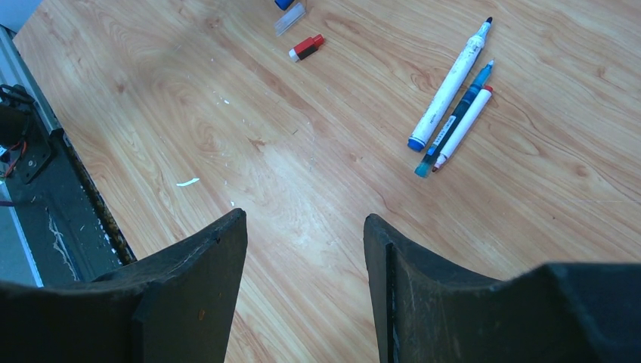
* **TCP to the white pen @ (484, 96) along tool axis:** 0.150 metres
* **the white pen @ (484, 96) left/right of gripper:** Right
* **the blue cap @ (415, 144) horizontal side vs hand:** Right
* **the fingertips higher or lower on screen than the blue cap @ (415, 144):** Lower
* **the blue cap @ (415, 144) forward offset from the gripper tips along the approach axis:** 0.125 metres
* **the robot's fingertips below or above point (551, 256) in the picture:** Above
